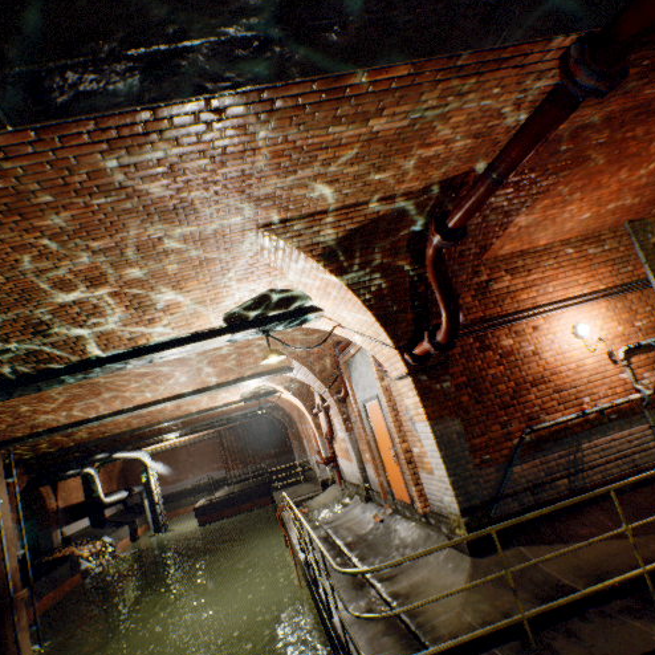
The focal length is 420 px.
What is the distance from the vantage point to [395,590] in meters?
5.88

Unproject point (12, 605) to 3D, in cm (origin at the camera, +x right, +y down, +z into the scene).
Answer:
(-848, 748, 1027)

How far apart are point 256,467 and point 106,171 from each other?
2873 cm

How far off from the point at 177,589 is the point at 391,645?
2810cm

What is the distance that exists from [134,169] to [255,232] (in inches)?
70.3

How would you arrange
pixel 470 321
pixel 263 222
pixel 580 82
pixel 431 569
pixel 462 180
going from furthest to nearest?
1. pixel 470 321
2. pixel 431 569
3. pixel 462 180
4. pixel 263 222
5. pixel 580 82

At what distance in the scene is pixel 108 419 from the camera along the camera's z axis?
1036cm

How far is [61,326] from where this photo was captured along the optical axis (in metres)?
4.99

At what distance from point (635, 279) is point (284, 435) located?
2540cm

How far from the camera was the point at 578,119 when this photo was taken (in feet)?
14.9

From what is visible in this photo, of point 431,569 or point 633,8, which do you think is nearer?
point 633,8

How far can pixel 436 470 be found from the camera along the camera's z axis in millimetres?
6276

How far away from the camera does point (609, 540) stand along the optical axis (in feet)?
18.4

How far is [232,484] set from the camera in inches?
1043

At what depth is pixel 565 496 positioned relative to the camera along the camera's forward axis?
630 centimetres

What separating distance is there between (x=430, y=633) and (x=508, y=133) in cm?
524

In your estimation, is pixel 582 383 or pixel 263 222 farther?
pixel 582 383

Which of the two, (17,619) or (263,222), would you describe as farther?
(17,619)

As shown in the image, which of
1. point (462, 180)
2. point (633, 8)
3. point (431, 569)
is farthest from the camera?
point (431, 569)

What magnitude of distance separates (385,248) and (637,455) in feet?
16.8

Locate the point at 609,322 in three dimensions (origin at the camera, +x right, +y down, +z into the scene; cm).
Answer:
(453, -5, 733)

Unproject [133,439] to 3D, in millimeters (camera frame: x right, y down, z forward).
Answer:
(-9191, 5294, 19021)

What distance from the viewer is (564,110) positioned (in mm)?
3083
